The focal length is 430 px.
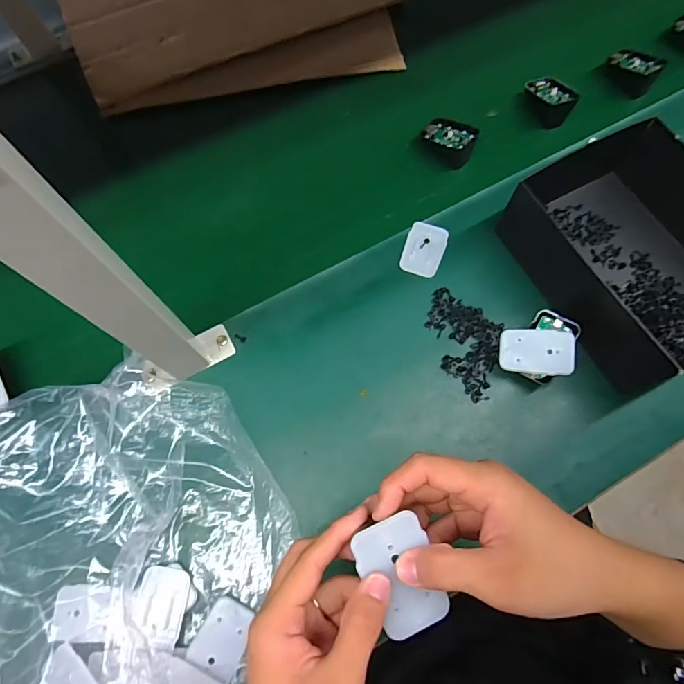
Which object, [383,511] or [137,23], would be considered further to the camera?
[137,23]

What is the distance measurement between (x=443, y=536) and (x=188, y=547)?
0.808 feet

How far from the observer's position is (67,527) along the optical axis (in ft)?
1.324

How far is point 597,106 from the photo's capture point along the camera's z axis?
0.585 m

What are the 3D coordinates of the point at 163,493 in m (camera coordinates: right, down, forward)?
(-0.173, 0.147, 0.420)

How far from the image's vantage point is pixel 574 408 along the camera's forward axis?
0.446 metres

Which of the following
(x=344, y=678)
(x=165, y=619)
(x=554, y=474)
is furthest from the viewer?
(x=554, y=474)

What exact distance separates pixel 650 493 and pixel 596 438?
877 mm

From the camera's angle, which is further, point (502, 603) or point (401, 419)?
point (401, 419)

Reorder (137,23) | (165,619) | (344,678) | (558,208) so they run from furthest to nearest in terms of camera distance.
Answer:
(137,23) > (558,208) > (165,619) > (344,678)

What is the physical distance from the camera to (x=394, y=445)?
0.439m

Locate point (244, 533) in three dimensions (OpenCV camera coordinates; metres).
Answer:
(-0.092, 0.181, 0.408)

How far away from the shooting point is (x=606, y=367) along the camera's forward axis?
449mm

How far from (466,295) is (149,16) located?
570 mm

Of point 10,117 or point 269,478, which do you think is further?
point 10,117

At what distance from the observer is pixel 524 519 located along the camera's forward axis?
24.2 cm

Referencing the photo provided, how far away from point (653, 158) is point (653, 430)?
0.998ft

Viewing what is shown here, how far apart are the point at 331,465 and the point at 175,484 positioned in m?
0.153

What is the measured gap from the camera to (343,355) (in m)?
0.462

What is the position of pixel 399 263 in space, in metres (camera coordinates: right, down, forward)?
(0.066, -0.090, 0.497)

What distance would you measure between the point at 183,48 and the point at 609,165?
0.587 meters

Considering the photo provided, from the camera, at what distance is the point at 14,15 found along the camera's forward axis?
0.567 m

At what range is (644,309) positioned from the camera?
1.531 feet
